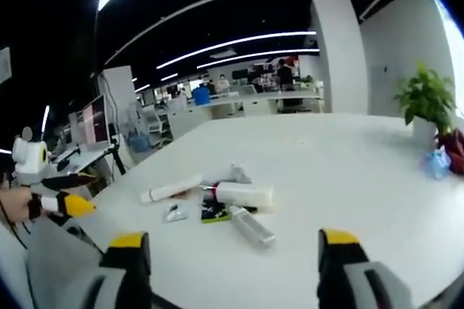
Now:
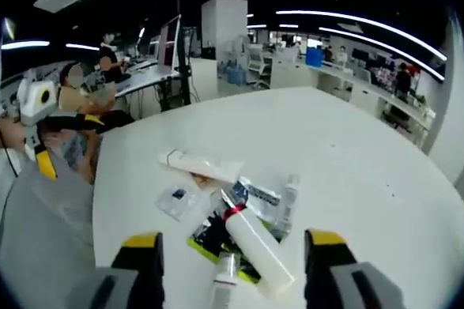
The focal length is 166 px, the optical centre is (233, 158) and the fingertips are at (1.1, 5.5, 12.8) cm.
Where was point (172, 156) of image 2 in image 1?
[153, 191]
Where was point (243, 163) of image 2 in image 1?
[200, 176]
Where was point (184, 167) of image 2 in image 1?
[165, 195]
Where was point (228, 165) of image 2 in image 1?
[193, 177]
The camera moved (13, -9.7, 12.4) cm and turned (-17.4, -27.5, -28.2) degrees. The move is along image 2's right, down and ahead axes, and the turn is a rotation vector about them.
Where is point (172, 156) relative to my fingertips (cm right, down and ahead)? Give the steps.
Match in image 1: (153, 191)
Lens distortion: too large to triangulate
Depth by eye ≈ 32.7 cm
Right of the camera ≈ -12.5 cm
Down from the camera ≈ -0.5 cm
From the fingertips = (right, down, depth) − fingertips = (-12.5, -0.5, 32.7) − (1.1, 5.5, 12.8) = (-13.6, -6.0, 19.9) cm
Between the fingers? no
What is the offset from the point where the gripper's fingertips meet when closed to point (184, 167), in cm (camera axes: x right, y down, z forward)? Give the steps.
Match in image 1: (165, 195)
Lens distortion: too large to triangulate
Depth by eye ≈ 32.1 cm
Right of the camera ≈ -9.7 cm
Down from the camera ≈ 1.8 cm
From the fingertips = (right, down, depth) − fingertips = (-9.7, 1.8, 32.1) − (1.1, 5.5, 12.8) = (-10.8, -3.7, 19.3) cm
Between the fingers? no
